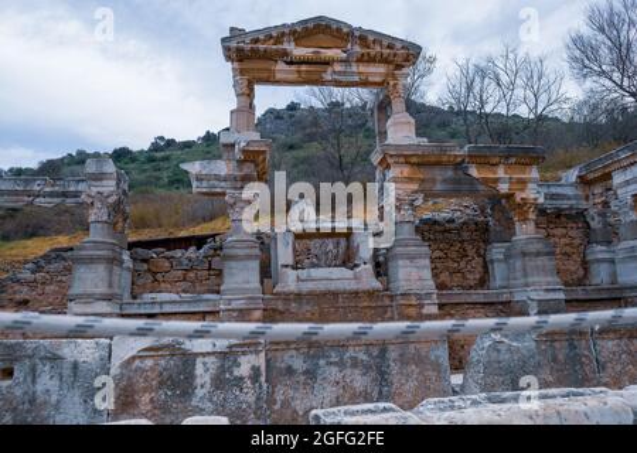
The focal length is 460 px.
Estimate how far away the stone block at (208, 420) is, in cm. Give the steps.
Edge pixels: (182, 420), (229, 420)
Actual span: about 22.3 cm
Apparent span = 229 - 182 = 47 px
Distance = focal length * actual span / apparent span = 460 * 22.3 / 47 = 218.3 cm
